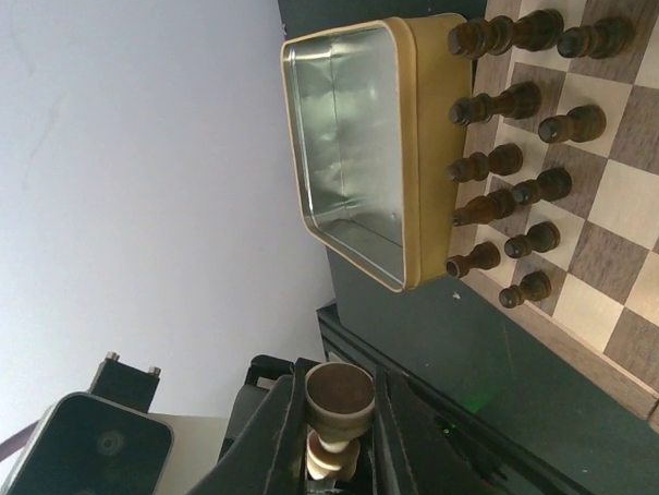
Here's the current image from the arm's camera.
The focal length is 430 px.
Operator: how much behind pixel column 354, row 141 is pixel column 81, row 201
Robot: 8.5 cm
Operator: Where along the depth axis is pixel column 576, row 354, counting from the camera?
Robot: 22.5 cm
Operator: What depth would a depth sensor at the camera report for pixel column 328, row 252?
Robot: 56.7 cm
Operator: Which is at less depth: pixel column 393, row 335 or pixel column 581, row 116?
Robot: Pixel column 581, row 116
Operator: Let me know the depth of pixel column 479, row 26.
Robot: 17.1 cm
